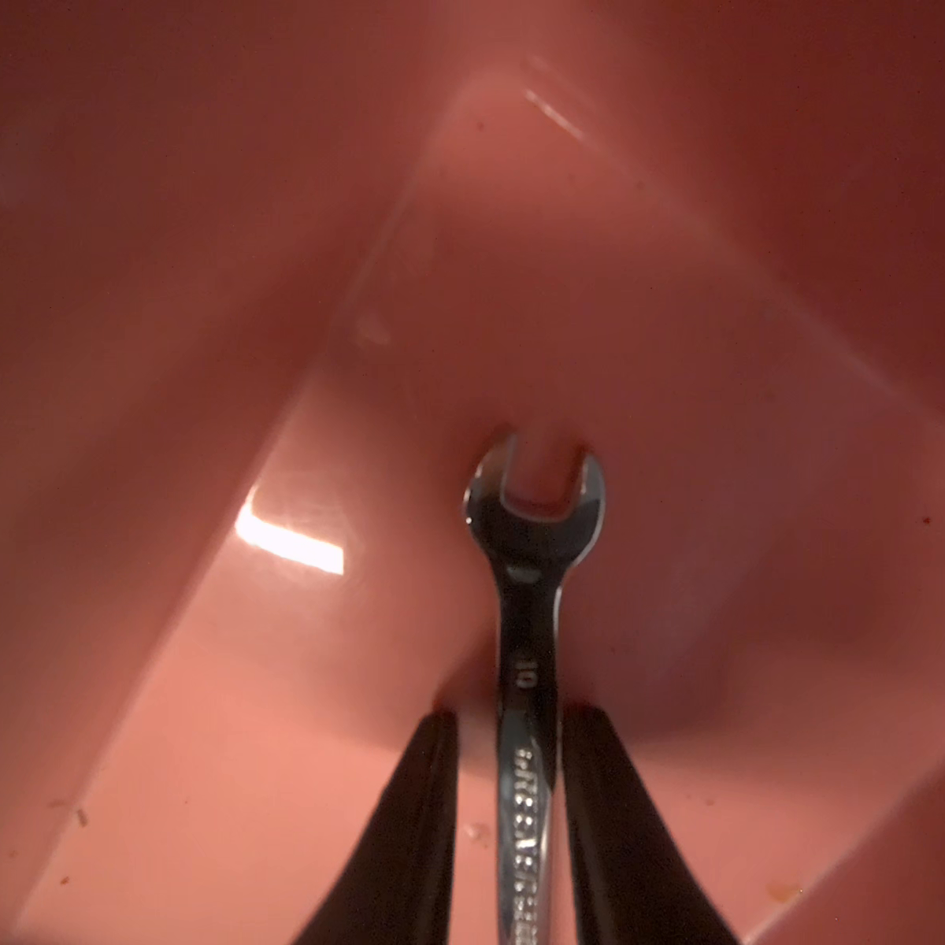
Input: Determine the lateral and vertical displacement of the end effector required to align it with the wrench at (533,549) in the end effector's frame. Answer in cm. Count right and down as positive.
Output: (0.2, -3.9)
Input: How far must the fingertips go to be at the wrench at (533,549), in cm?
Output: 4.0
